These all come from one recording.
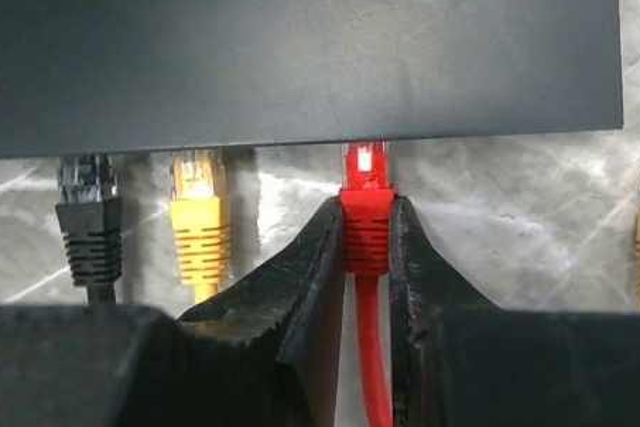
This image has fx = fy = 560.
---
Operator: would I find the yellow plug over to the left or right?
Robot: left
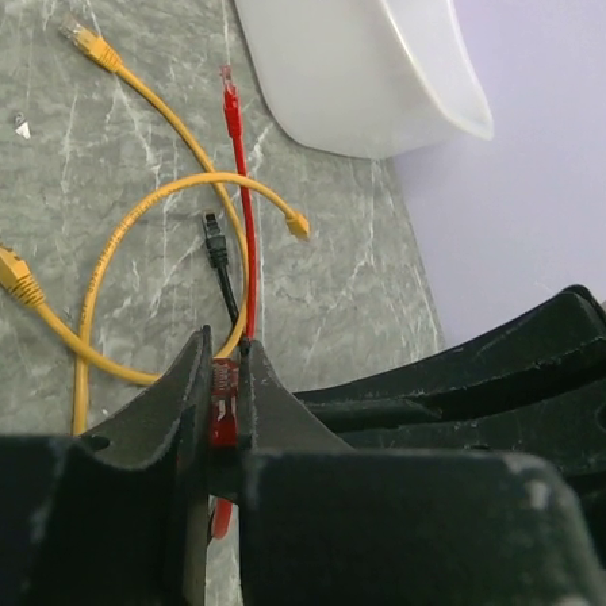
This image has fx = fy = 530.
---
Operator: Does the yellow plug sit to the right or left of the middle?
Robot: left
